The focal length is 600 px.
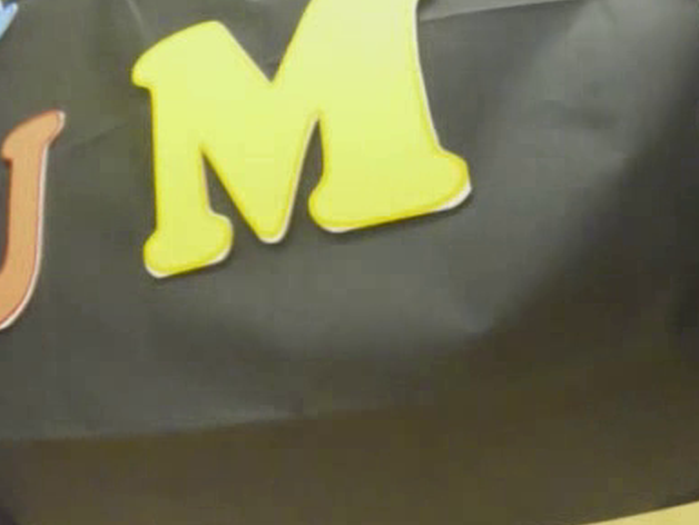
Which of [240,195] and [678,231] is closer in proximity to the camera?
[678,231]

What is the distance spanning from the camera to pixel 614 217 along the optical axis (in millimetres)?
451

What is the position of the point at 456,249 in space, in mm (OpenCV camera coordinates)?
(93, -13, 502)

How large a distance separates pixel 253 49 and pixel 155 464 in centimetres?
50.6

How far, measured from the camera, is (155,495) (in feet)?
1.883

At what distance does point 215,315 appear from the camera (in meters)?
0.575

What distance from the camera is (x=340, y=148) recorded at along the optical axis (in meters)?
0.552

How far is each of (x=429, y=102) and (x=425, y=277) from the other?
0.610ft

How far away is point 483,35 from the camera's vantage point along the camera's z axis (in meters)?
0.515

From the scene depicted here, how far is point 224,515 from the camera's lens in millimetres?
554

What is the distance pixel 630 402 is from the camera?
0.453 metres

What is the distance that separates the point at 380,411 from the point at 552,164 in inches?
11.66

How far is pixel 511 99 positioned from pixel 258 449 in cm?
44.7

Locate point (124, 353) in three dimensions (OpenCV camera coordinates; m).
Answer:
(-0.253, 0.100, 0.598)

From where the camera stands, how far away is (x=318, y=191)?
555 millimetres

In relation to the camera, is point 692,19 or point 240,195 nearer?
point 692,19

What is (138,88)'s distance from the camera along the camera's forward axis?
2.152ft

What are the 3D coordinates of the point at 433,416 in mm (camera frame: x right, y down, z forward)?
(72, 159, 506)

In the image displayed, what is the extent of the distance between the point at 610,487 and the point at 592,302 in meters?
0.204

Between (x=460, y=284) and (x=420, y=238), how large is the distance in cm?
5.9

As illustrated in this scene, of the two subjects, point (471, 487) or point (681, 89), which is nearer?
point (681, 89)
